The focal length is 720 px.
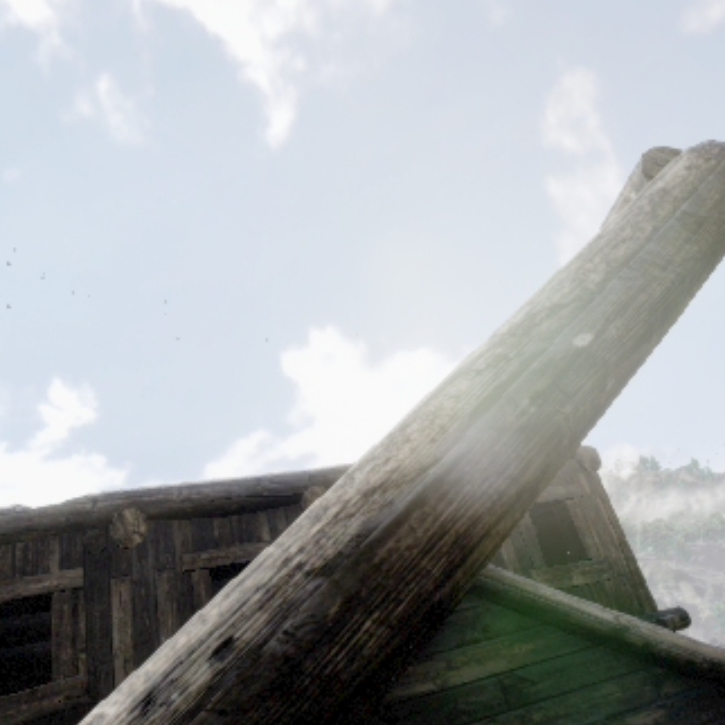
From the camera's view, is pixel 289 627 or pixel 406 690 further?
pixel 406 690

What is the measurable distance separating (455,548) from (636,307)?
3.48 ft

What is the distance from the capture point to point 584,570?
9.99m

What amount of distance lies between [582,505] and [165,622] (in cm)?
598

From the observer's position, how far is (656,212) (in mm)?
2584

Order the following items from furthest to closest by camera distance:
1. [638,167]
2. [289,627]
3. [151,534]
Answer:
[151,534], [638,167], [289,627]

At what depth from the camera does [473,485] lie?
1.75m

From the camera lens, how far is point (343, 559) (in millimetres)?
1569

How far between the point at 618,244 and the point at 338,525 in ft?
4.80

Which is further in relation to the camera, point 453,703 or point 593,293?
point 453,703

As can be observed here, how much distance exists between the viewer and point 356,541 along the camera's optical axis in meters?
1.60

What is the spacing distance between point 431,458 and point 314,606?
1.52 feet

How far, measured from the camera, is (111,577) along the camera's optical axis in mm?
8493

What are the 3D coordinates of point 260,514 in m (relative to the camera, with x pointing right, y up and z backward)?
(-1.25, -1.92, -9.37)

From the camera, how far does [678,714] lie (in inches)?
255

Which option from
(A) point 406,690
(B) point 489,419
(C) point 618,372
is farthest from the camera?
(A) point 406,690

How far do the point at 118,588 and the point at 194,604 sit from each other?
0.86m

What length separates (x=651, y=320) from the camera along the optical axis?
227 centimetres

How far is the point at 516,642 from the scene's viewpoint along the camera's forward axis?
658cm

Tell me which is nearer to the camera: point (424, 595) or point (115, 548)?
point (424, 595)

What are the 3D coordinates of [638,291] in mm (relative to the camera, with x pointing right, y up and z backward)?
(907, 232, -2273)

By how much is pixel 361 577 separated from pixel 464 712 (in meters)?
5.30

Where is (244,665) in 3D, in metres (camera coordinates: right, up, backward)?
(-0.22, -0.57, -1.41)
